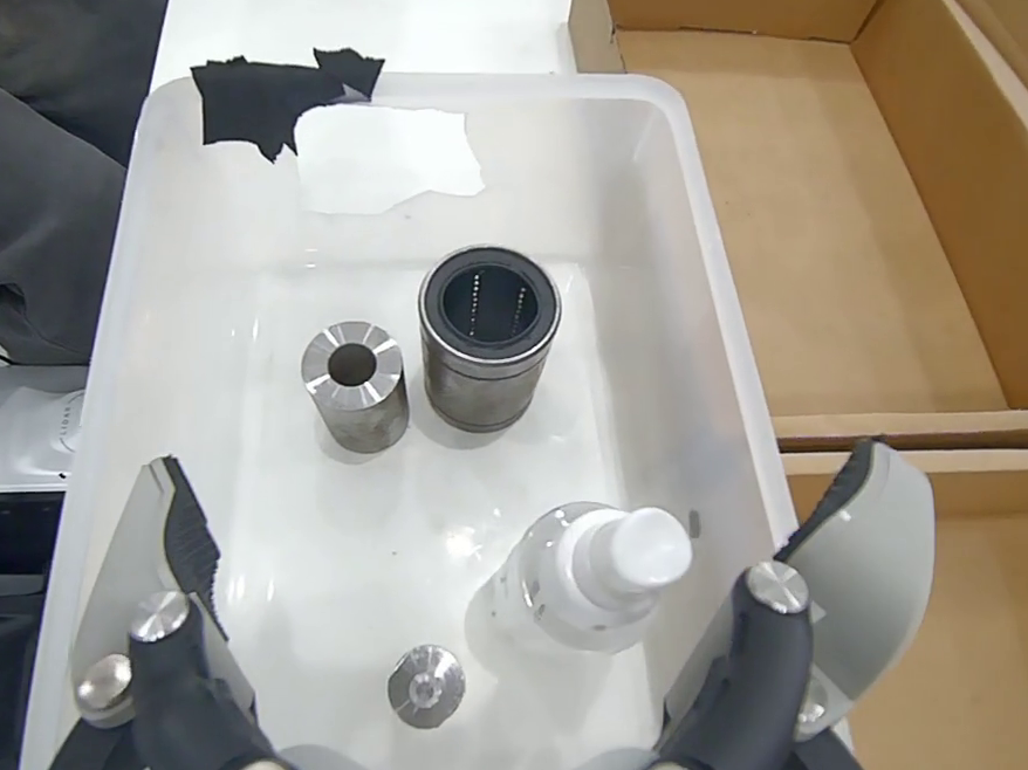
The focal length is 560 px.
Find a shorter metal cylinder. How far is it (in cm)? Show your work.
Position in the image: (354, 365)
Opposite edges: (330, 327), (393, 442)
Apparent span = √((393 − 330)² + (442 − 327)²) = 131 px
Real span ≈ 5.5 cm
Distance = focal length × real span / apparent span = 560 × 5.5 / 131 = 23.5 cm
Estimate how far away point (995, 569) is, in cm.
25.0
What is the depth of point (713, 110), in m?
0.345
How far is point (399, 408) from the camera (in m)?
0.233
